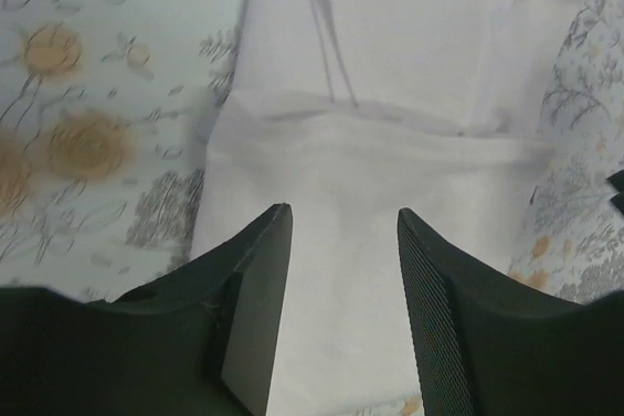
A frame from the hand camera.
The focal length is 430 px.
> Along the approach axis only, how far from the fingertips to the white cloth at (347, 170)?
73 mm
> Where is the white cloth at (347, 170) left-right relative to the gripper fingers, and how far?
2 mm right
